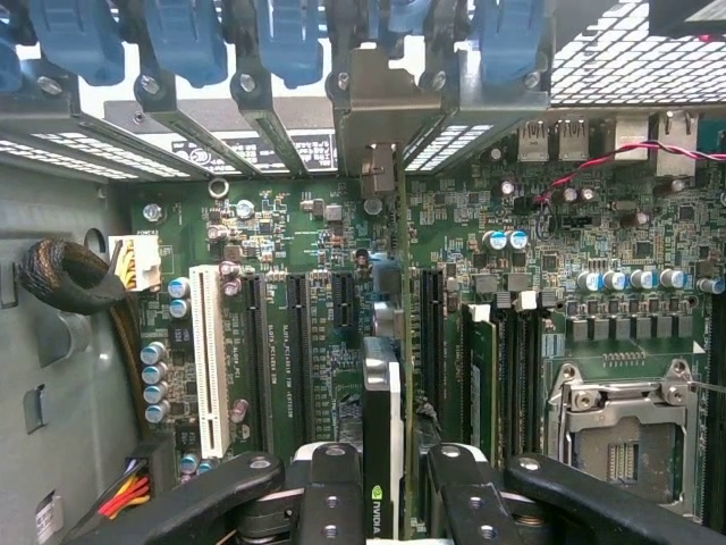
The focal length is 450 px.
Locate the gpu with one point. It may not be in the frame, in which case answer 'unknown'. <383, 443>
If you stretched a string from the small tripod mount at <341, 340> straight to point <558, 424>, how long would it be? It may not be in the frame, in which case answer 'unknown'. unknown
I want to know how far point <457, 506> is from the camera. Roughly 8.4 centimeters.
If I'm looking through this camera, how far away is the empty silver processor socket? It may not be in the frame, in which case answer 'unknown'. Roughly 21.7 centimeters.
